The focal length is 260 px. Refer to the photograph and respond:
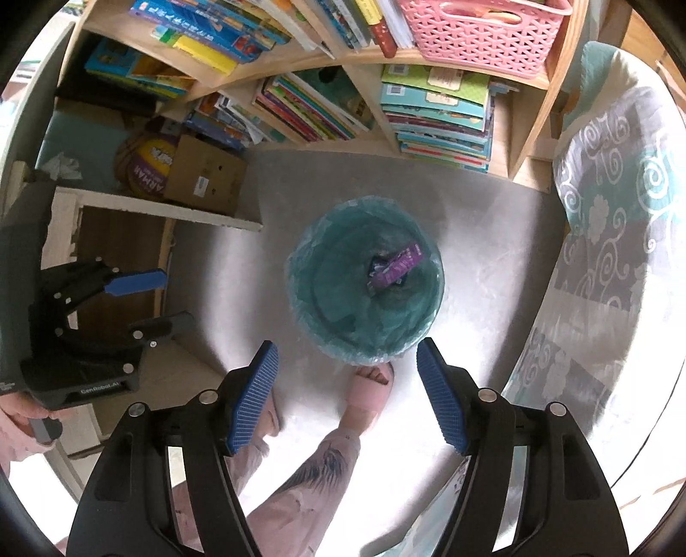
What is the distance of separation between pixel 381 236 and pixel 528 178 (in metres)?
0.406

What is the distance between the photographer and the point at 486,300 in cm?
55.8

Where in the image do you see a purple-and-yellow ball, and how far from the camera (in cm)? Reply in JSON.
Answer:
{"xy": [148, 167], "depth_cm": 49.9}

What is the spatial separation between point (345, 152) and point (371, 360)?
567 mm

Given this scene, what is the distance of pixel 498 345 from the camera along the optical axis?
0.543m

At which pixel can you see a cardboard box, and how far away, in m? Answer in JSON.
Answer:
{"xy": [204, 179], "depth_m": 0.656}

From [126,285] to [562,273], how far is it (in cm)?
55.2

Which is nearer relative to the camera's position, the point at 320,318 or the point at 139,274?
the point at 139,274

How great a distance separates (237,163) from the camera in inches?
29.70

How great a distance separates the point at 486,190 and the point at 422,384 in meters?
0.511

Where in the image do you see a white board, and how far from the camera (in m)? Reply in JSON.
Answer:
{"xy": [163, 209], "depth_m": 0.456}

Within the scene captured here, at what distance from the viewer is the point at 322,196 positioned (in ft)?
2.331

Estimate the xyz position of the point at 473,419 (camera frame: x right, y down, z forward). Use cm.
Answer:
(4.1, 4.5, 6.8)

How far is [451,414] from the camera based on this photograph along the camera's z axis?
3.02 inches

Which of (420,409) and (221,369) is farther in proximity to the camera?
(221,369)

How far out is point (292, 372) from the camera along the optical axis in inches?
29.74

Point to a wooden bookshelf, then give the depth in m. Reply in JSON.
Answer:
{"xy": [532, 99], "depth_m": 0.266}

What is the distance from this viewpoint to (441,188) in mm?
592

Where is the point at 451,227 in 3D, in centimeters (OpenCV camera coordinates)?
(25.2, -12.4, 58.8)

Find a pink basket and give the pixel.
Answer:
(479, 31)

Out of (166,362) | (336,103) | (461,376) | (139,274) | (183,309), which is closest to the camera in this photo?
(461,376)

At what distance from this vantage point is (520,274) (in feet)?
1.716
